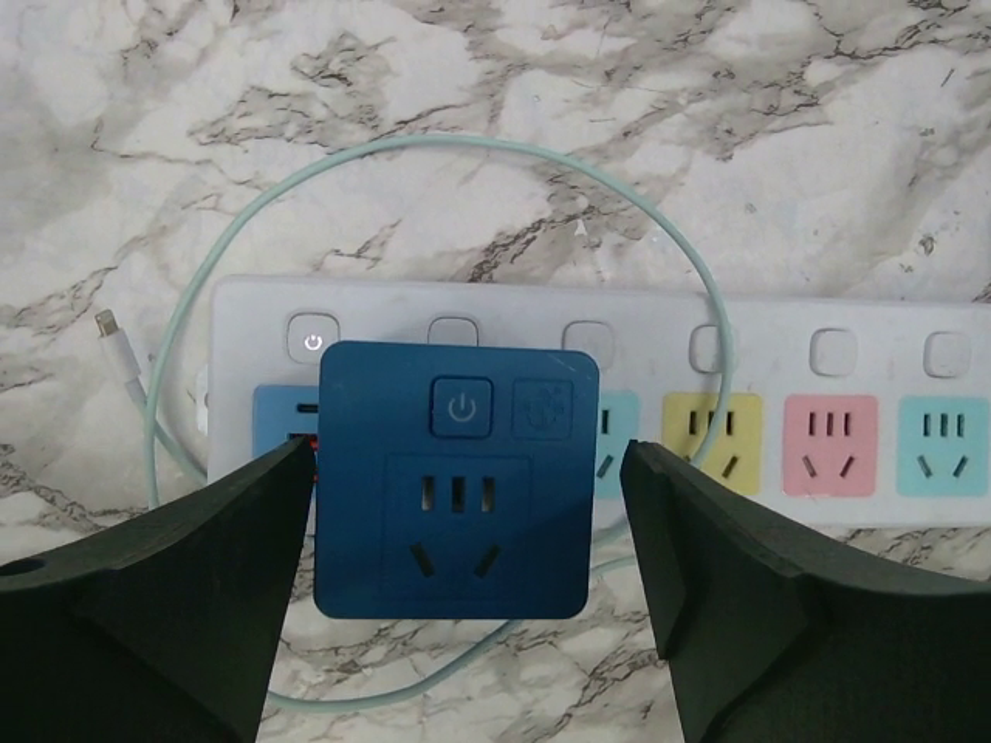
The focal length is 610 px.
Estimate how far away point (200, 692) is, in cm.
9.2
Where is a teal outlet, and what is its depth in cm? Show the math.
Pixel: (940, 429)
Endpoints: (942, 495), (945, 396)
Apparent size = √((945 - 942)² + (495 - 396)²) = 99 px
True size ≈ 3.4 cm
Distance = focal length · true size / apparent size = 610 · 3.4 / 99 = 20.9 cm
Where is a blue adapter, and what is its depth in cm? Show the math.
Pixel: (456, 457)
Endpoints: (448, 619), (460, 346)
Apparent size = √((460 - 448)² + (619 - 346)²) = 273 px
True size ≈ 5.8 cm
Distance = focal length · true size / apparent size = 610 · 5.8 / 273 = 13.0 cm
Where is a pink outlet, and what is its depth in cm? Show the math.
Pixel: (830, 429)
Endpoints: (830, 395), (830, 496)
Apparent size = 496 - 395 = 101 px
True size ≈ 3.4 cm
Distance = focal length · true size / apparent size = 610 · 3.4 / 101 = 20.5 cm
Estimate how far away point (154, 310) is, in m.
0.204
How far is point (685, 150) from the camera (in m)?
0.224
